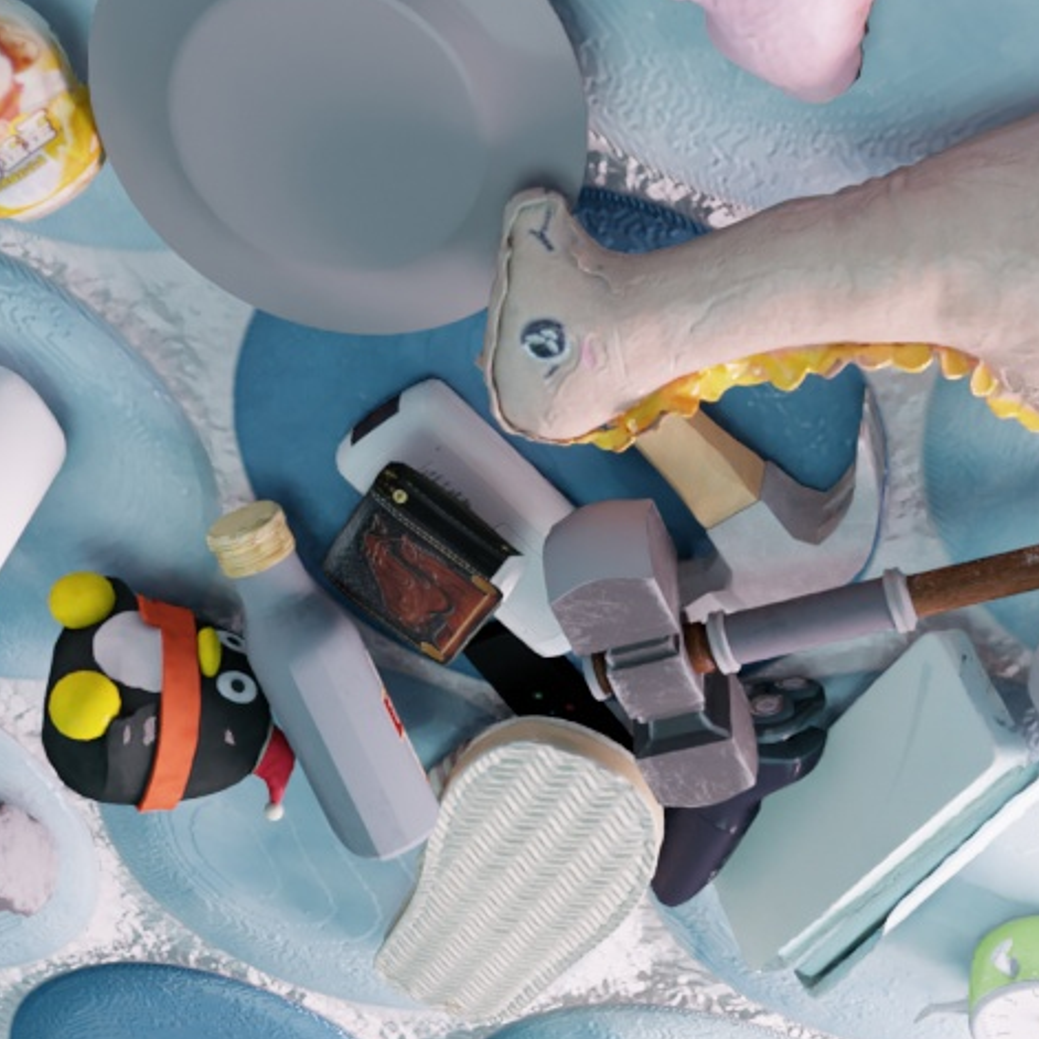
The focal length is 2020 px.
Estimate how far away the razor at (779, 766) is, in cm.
89.8
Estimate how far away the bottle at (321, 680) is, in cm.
89.1
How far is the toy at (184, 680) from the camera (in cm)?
92.7
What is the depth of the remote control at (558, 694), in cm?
92.5
